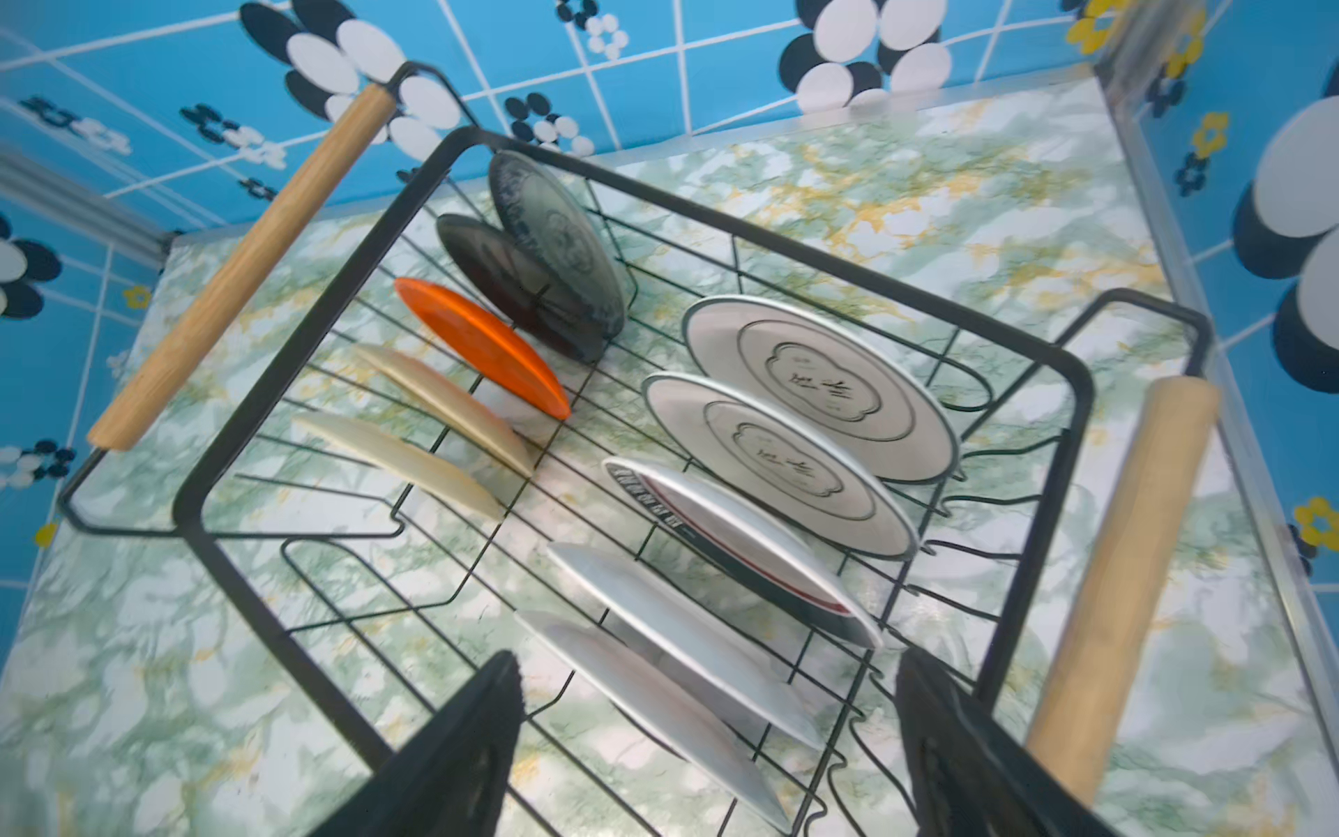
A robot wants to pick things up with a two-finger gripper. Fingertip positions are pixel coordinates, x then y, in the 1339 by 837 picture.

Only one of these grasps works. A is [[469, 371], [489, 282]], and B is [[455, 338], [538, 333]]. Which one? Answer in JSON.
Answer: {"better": "A", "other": "slips"}

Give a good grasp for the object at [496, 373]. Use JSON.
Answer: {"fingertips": [[437, 355], [485, 282]]}

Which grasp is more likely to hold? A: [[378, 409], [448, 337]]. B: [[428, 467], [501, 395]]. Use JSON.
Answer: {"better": "A", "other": "slips"}

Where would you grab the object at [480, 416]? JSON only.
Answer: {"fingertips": [[411, 415], [455, 365]]}

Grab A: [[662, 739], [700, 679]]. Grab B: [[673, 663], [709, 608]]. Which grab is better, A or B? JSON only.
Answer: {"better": "B", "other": "finger_hits_object"}

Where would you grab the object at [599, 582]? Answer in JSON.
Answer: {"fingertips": [[668, 671], [711, 597]]}

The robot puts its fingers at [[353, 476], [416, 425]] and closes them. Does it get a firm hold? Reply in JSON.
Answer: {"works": true}

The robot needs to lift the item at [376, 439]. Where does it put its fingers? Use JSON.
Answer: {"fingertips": [[372, 478], [413, 430]]}

